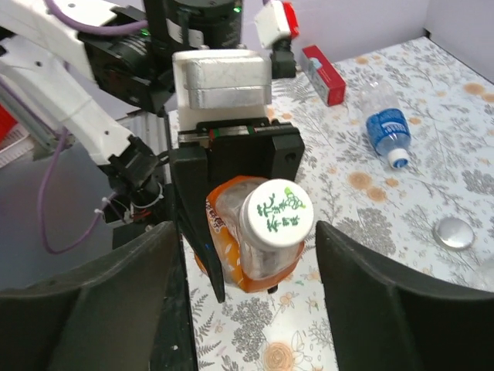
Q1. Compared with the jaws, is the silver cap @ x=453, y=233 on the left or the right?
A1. Right!

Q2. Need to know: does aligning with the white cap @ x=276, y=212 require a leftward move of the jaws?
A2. No

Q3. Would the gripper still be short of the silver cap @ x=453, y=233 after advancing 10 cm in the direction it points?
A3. Yes

